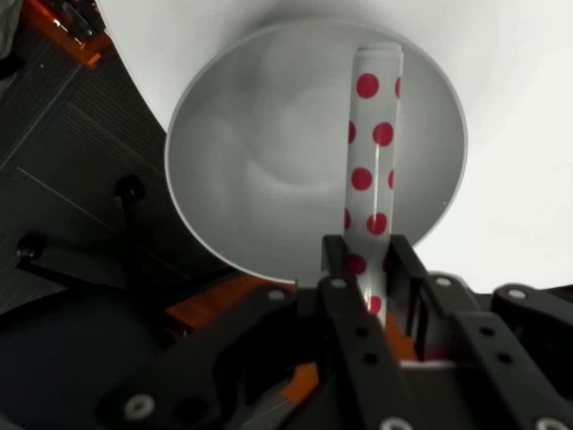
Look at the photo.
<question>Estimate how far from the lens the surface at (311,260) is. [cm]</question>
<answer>approx. 28.8 cm</answer>
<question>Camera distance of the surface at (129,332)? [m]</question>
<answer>approx. 0.852 m</answer>
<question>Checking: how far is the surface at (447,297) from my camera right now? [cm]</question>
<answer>approx. 11.9 cm</answer>
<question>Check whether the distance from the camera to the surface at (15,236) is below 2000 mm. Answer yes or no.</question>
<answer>yes</answer>
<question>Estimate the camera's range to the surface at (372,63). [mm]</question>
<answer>approx. 144 mm</answer>
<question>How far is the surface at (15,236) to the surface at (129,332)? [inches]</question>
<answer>approx. 24.9 in</answer>
